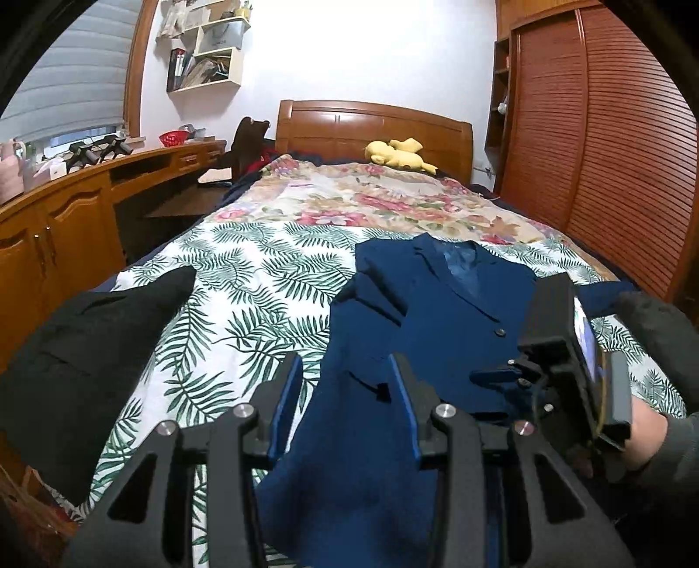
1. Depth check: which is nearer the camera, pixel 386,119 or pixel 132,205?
From the camera's viewpoint, the closer of pixel 386,119 and pixel 132,205 is pixel 132,205.
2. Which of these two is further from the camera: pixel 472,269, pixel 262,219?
Checking pixel 472,269 against pixel 262,219, the farther from the camera turns out to be pixel 262,219.
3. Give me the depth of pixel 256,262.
The depth of pixel 256,262 is 48.7 cm.
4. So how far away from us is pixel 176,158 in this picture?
The distance from the camera to pixel 176,158 comes out to 114.7 cm.
